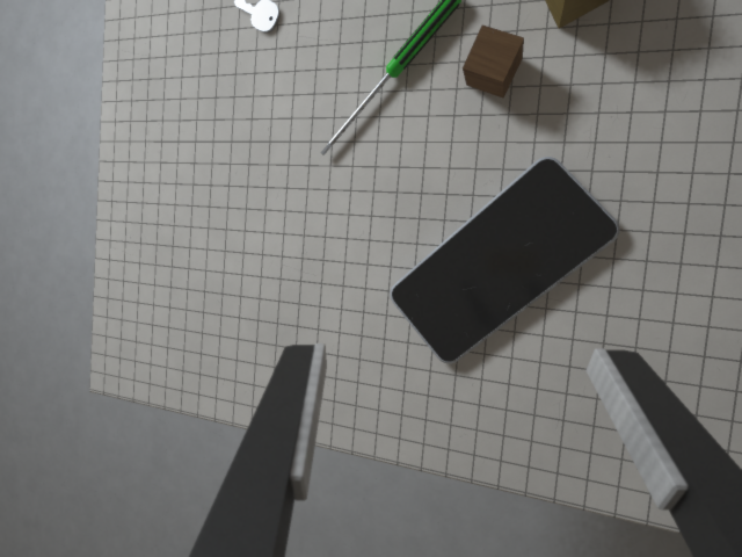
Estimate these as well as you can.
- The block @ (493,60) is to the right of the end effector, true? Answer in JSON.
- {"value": true}
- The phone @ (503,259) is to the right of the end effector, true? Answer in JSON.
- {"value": true}
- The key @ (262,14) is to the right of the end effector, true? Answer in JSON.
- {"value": false}
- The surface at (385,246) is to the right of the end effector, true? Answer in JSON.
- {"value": false}
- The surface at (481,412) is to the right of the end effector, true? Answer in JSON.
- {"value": true}
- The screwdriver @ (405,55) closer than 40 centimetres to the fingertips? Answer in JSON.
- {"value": true}
